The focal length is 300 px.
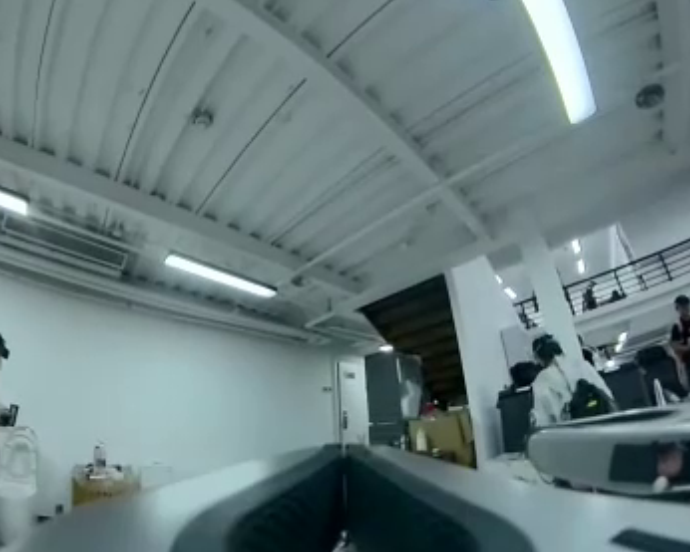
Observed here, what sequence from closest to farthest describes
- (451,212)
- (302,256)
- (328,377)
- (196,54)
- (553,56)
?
(553,56)
(196,54)
(451,212)
(302,256)
(328,377)

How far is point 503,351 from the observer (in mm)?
3456

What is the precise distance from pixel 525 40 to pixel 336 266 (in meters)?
2.667

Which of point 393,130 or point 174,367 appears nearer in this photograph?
point 393,130

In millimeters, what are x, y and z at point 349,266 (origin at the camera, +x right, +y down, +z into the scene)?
(56, -116, 3417)

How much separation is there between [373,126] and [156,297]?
2.862 m

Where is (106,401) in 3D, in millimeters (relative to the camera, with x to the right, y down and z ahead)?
(-2486, 1266, 2472)

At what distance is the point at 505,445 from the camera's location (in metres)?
2.173

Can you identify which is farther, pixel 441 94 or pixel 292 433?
pixel 292 433

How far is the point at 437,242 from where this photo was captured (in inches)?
116.09

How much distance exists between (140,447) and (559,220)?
183.41 inches

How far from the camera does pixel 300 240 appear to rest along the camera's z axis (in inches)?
114.53

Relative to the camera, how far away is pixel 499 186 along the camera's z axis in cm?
233.1

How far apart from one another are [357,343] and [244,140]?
3953 mm

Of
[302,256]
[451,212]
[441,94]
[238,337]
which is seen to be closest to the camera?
[441,94]

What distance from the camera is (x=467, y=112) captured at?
1735 millimetres

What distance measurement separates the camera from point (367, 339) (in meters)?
4.833

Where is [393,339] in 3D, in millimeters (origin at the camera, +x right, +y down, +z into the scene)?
(687, 895, 4100)

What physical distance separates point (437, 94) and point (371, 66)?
43.6cm

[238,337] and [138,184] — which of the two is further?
[238,337]

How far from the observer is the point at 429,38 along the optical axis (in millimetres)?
1334

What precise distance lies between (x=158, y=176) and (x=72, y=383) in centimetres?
227.3

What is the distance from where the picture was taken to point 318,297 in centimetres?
397.0
